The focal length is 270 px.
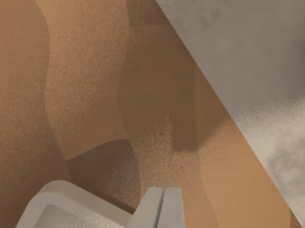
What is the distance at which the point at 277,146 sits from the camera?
0.14 meters

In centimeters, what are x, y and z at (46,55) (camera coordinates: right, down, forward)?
(-5.1, -2.8, 14.1)

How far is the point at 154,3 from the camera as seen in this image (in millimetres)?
129

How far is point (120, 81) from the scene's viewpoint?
14.0 cm

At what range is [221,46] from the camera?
0.13 m

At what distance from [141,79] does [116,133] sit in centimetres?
3.2

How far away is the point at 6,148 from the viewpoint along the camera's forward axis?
15.6cm

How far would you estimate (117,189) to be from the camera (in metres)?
0.15

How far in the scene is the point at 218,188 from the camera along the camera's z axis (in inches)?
5.87

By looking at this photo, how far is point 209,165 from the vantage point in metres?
0.15

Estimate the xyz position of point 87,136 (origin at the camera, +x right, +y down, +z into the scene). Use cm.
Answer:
(-3.4, 1.2, 14.9)

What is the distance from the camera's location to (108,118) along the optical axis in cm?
14.6

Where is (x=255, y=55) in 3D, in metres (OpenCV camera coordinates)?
(0.050, -0.029, 0.129)
